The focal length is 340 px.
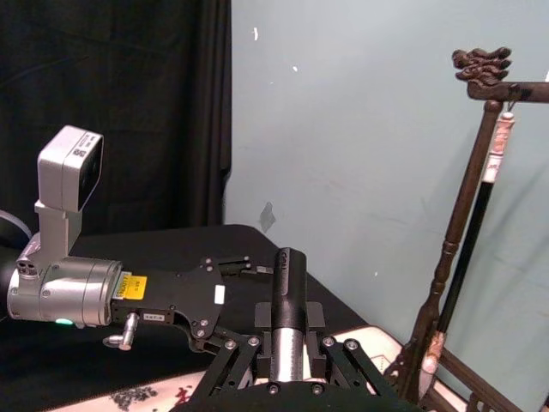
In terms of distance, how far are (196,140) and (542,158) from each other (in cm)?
76.3

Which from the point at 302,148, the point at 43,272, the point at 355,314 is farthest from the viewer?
the point at 302,148

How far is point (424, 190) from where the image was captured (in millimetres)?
422

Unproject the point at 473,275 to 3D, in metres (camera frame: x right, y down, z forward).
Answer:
(0.223, 0.076, 0.371)

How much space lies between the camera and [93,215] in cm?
81.9

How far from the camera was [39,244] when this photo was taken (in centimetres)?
23.9

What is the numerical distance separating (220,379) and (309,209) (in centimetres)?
51.7

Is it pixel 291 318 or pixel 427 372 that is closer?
pixel 291 318

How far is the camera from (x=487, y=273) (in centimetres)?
35.8

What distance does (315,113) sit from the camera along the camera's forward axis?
607mm

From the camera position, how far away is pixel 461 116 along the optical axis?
14.86 inches

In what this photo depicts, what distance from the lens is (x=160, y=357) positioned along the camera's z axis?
396mm

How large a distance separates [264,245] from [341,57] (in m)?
0.39

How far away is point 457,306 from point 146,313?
1.112 ft

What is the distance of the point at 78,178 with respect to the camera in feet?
0.64

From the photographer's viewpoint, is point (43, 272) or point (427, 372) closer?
point (43, 272)

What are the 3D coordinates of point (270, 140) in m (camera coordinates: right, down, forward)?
(-0.004, -0.146, 0.748)

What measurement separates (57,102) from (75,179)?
64.9cm

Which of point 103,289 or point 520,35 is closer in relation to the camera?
point 103,289

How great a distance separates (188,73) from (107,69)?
195 mm

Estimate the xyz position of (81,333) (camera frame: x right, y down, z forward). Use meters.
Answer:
(-0.239, 0.159, 0.419)

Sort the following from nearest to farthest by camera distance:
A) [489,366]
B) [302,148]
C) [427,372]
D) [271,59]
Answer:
[427,372] → [489,366] → [302,148] → [271,59]

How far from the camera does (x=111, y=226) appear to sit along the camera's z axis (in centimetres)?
85.3
